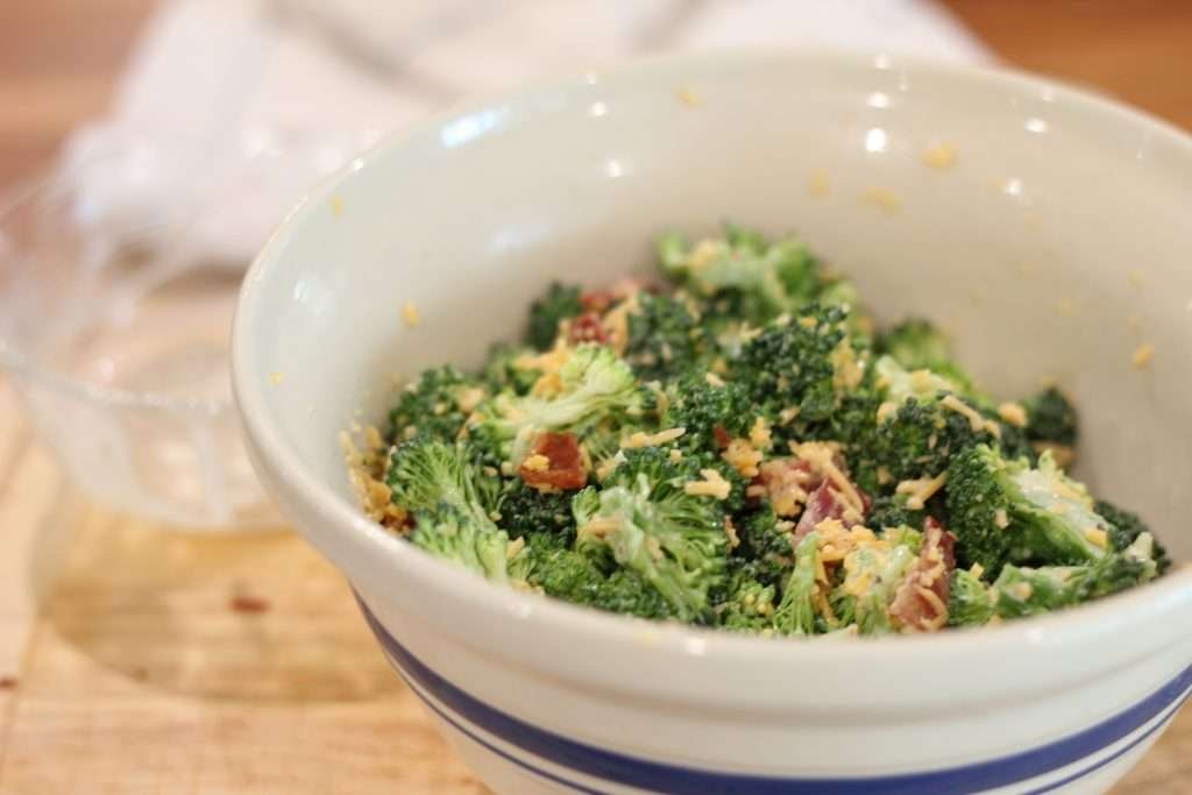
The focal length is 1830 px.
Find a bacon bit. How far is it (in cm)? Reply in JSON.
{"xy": [928, 583], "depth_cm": 36.4}
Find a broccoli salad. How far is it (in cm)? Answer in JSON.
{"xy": [750, 459], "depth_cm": 39.4}
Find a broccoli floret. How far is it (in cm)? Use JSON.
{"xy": [559, 411], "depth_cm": 40.2}
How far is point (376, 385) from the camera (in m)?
0.427
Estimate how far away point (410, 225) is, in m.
0.438
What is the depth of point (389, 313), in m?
0.433
